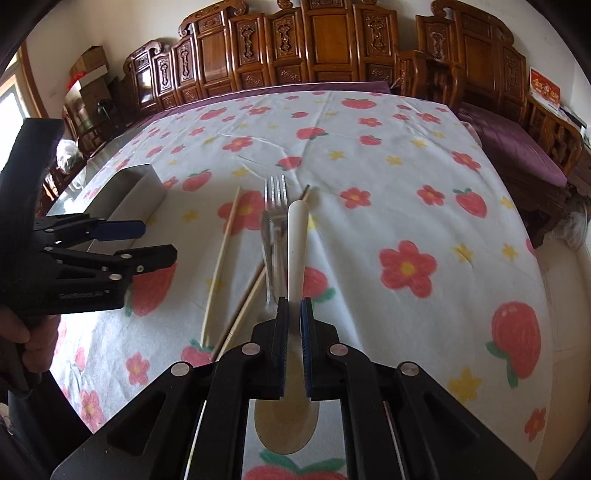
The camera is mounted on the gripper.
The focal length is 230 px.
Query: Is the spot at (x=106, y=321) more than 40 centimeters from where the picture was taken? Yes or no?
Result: no
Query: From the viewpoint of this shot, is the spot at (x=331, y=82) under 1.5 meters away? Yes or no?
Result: yes
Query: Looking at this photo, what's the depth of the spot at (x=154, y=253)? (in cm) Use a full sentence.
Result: The spot at (x=154, y=253) lies at roughly 14.3 centimeters from the camera.
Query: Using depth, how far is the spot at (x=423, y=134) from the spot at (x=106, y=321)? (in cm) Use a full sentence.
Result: Between the spot at (x=423, y=134) and the spot at (x=106, y=321), the distance is 54.8 centimeters.
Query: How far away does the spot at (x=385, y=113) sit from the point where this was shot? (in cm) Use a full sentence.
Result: From the lens, the spot at (x=385, y=113) is about 37.9 centimeters away.
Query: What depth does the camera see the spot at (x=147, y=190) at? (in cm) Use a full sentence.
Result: The range from the camera to the spot at (x=147, y=190) is 26.4 centimeters.
